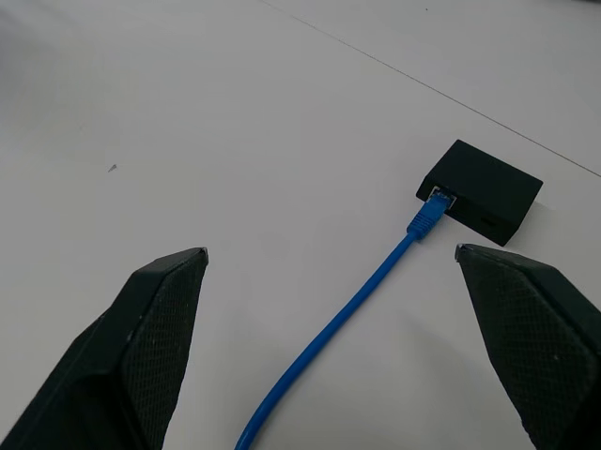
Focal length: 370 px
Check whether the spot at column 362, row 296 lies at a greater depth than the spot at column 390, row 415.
yes

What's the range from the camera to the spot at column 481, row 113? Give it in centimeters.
27.8 cm

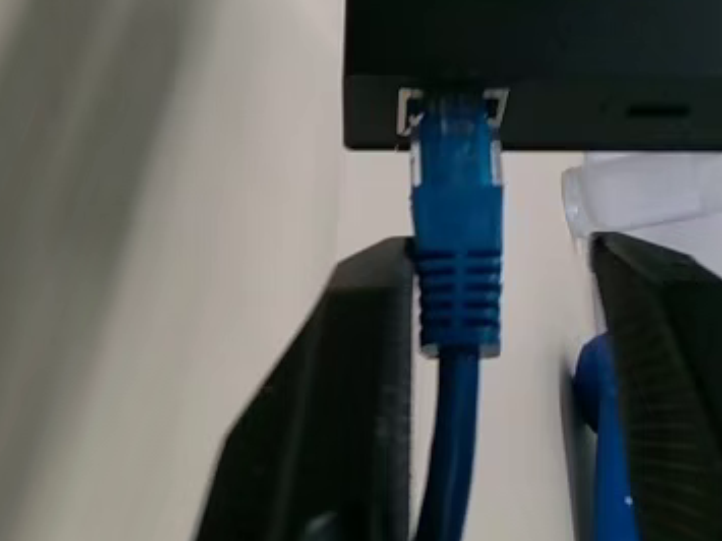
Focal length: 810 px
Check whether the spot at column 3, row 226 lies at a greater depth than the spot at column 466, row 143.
yes

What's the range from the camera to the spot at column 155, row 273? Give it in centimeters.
16.9 cm

